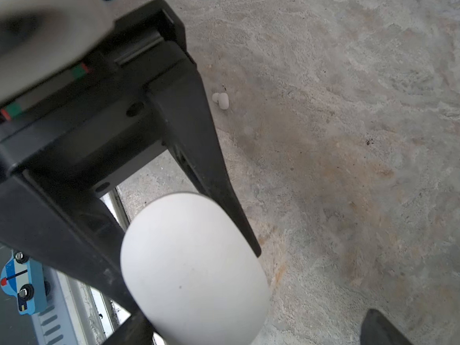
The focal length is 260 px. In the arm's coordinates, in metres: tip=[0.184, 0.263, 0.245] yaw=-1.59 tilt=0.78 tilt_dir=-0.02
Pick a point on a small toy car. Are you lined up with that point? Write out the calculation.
Small toy car: at (24, 284)
Going straight down, the gripper lands at: (254, 318)
Error right in the image: about -0.261 m
Error up in the image: about -0.007 m (measured in the arm's xy plane; from this camera angle, the point appears above the landing spot)
Image right, in the arm's axes = (cos(yaw), sin(yaw)) = (cos(-1.59), sin(-1.59)) = (-0.019, -1.000)
Image up, in the arm's axes = (-sin(yaw), cos(yaw)) = (1.000, -0.019)
Move = error right * image right + error up * image up = -0.261 * (-0.019, -1.000) + (-0.007) * (1.000, -0.019) = (-0.002, 0.261) m
Goal = tip + move = (0.184, 0.263) + (-0.002, 0.261) = (0.182, 0.524) m
Distance to move = sqrt((-0.002)^2 + 0.261^2) = 0.261 m
Lined up (within 0.02 m)? 0.261 >= 0.02, so no
